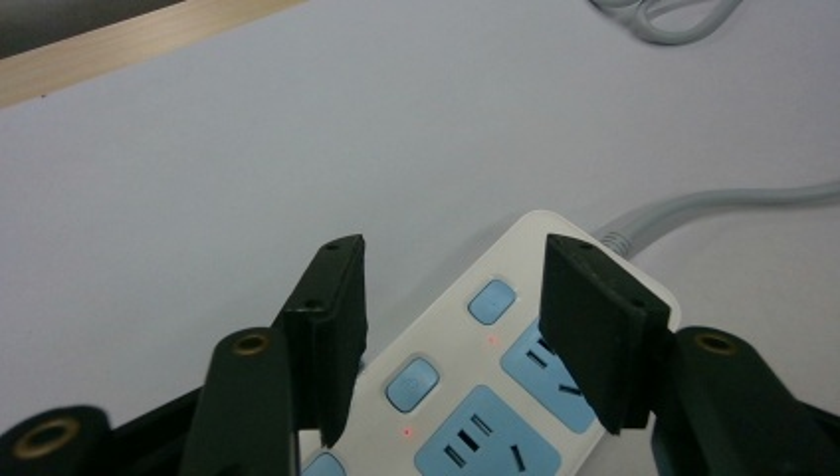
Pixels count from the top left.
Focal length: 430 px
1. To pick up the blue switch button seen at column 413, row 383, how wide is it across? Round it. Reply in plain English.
The breadth of the blue switch button seen at column 413, row 383 is about 0.01 m.
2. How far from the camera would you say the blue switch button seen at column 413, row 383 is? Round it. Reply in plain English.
The depth of the blue switch button seen at column 413, row 383 is 0.15 m.
